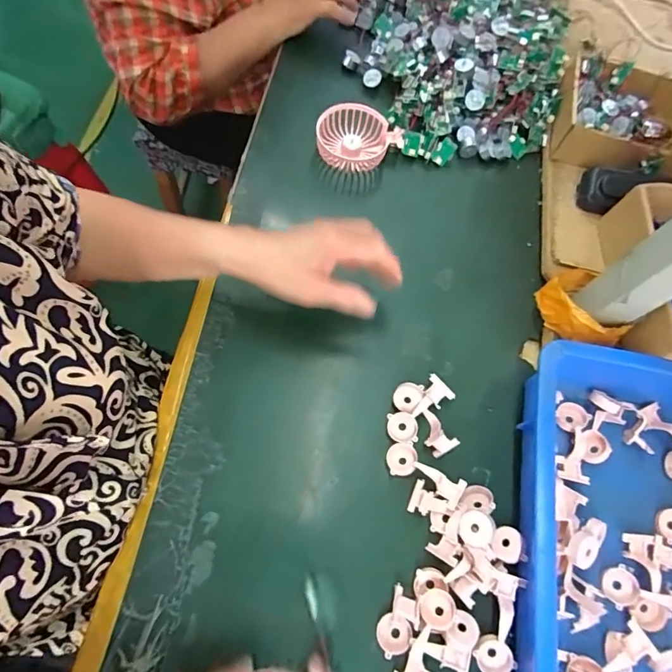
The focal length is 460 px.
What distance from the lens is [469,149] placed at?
1.916 ft

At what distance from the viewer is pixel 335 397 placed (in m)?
0.466

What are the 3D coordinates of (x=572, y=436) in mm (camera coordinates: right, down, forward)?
(230, 98, 450)

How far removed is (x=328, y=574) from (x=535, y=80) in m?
0.617

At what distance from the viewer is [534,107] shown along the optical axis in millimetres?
601

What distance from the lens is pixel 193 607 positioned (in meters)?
0.387

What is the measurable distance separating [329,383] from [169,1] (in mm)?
565

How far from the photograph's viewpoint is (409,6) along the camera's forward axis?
647 mm

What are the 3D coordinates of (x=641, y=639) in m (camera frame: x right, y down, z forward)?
(0.251, 0.249, 0.379)

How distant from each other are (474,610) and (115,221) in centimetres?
46.0

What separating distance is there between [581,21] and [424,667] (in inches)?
30.94

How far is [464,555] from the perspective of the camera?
1.305 ft

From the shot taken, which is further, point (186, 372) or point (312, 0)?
point (312, 0)

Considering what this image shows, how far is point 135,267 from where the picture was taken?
43.5 cm

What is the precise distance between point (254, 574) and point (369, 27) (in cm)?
70.0

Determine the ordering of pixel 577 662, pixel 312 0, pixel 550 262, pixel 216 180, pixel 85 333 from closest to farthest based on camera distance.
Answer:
pixel 85 333 < pixel 577 662 < pixel 550 262 < pixel 312 0 < pixel 216 180

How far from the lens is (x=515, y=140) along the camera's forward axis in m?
0.594

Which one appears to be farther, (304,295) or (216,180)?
(216,180)

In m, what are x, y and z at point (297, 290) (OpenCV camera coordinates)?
(-0.034, -0.041, 0.411)

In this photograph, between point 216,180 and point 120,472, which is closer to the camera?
point 120,472

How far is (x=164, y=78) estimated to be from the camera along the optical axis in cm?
64.6

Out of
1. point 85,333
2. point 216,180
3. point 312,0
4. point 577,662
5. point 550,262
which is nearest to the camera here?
point 85,333

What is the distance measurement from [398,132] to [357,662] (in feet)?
1.841
